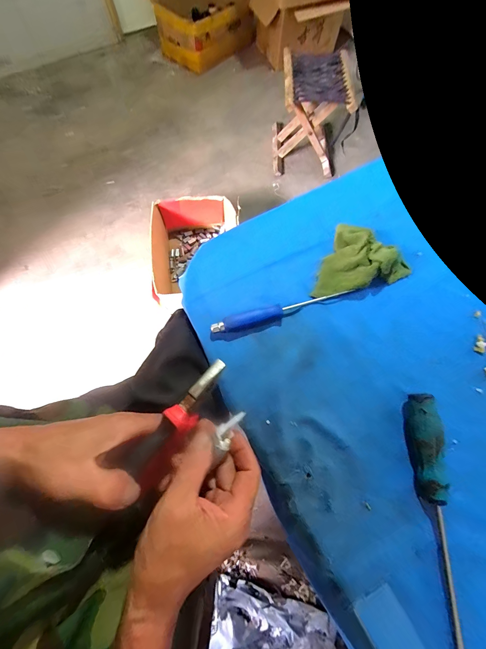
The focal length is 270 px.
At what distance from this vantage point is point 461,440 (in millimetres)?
304

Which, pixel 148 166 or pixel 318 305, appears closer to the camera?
pixel 318 305

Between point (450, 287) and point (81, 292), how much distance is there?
1.225 metres

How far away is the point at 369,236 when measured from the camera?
0.359 meters

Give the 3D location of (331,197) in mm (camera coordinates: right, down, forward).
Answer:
(137, -197, 417)

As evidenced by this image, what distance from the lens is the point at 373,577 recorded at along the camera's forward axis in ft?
0.861

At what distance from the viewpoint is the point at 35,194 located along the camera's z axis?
4.001 ft

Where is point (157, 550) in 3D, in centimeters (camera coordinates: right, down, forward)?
(-6.4, 16.8, 20.0)

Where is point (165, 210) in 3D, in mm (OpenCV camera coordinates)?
(-281, -417, 981)

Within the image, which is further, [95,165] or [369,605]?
[95,165]

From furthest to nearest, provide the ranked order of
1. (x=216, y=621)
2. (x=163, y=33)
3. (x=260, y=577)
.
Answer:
(x=163, y=33), (x=260, y=577), (x=216, y=621)

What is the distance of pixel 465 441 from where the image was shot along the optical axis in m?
0.306

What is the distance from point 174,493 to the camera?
0.218m

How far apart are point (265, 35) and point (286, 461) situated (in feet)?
6.451

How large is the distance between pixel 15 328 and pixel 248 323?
3.884 ft

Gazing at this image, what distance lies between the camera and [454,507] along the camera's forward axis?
0.949ft

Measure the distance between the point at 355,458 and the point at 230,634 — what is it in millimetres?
756

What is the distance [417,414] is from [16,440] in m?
0.390

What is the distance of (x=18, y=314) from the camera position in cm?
107.6

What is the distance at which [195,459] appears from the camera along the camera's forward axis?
0.235 metres

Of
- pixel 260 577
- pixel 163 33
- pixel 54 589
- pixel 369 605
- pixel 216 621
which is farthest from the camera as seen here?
pixel 163 33

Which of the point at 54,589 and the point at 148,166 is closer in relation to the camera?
the point at 54,589

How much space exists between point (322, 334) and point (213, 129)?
1469 millimetres
